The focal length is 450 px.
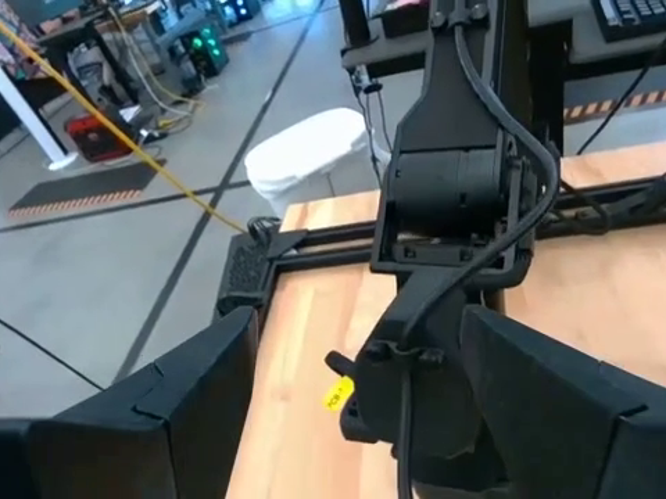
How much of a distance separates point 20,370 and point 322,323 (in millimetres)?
2224

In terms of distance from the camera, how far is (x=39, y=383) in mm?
2048

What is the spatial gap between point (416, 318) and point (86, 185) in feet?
13.43

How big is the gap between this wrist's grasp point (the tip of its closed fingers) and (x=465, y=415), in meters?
0.12

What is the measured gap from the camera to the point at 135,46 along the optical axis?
14.718 feet

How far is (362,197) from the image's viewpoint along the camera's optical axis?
80.4cm

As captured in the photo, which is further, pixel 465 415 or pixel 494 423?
pixel 465 415

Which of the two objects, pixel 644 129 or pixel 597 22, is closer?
pixel 597 22

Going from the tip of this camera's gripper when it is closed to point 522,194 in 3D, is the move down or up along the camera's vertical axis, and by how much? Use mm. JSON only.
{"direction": "up", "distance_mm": 49}

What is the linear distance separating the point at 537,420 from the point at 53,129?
217.13 inches

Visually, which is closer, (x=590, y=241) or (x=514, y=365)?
(x=514, y=365)

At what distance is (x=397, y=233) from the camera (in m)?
0.27

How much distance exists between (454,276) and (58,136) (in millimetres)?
5393

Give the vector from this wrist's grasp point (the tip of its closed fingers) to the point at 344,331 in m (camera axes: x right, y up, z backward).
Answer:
(0.008, -0.089, -0.483)

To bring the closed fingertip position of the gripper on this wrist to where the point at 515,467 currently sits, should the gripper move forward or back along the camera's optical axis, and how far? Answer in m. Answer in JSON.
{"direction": "back", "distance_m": 0.025}

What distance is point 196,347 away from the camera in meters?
0.08

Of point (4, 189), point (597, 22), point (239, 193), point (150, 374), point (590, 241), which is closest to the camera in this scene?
point (150, 374)

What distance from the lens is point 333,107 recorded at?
3364mm

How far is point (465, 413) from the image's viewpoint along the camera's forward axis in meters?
0.20

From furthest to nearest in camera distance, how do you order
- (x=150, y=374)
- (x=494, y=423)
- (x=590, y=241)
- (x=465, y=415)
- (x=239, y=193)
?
(x=239, y=193)
(x=590, y=241)
(x=465, y=415)
(x=494, y=423)
(x=150, y=374)

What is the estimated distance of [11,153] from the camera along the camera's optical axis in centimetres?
504.9

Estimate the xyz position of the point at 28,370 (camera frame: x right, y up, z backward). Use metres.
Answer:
(-1.487, -0.593, -2.133)

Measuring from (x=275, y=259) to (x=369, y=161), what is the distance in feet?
2.73

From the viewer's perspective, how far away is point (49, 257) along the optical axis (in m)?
2.93

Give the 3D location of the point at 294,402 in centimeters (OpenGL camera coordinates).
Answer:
(-4.6, -18.3, -53.4)

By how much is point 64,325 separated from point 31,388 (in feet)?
1.24

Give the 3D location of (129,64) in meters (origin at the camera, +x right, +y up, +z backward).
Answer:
(-2.101, 1.913, -4.581)
